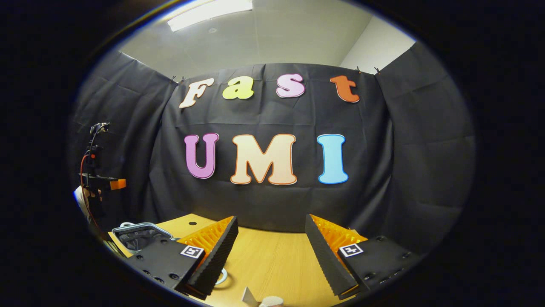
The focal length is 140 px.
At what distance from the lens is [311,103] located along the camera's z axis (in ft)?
2.572

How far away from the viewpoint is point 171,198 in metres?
0.800

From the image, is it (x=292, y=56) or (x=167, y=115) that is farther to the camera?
(x=292, y=56)

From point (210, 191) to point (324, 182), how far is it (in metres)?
0.686

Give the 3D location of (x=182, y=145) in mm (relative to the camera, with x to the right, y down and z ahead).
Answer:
(-647, -98, 821)

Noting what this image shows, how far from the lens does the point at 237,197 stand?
75.1cm

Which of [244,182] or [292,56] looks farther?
[292,56]

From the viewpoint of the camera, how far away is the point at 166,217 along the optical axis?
0.738 m

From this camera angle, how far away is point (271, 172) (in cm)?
75.8

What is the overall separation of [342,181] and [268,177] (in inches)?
16.81

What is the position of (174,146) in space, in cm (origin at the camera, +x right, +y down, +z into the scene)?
(-74.4, -9.2, 82.8)

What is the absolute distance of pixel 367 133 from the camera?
70.4 centimetres

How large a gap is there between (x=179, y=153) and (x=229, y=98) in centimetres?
57.6

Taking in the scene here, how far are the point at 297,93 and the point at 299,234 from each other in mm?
1008

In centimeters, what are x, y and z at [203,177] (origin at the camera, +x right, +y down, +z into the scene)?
(-43.2, 14.4, 76.5)

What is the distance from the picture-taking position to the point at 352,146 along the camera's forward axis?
0.713 metres

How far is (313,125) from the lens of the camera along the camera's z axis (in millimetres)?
765

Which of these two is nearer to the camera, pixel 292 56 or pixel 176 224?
pixel 176 224

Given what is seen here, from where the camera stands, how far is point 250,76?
0.856 m

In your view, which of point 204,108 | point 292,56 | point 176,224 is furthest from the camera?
point 292,56

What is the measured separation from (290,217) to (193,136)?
84.8 centimetres

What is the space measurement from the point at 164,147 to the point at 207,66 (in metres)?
2.108

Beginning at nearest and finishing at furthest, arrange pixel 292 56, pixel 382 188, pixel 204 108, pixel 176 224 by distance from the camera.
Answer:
pixel 176 224 → pixel 382 188 → pixel 204 108 → pixel 292 56
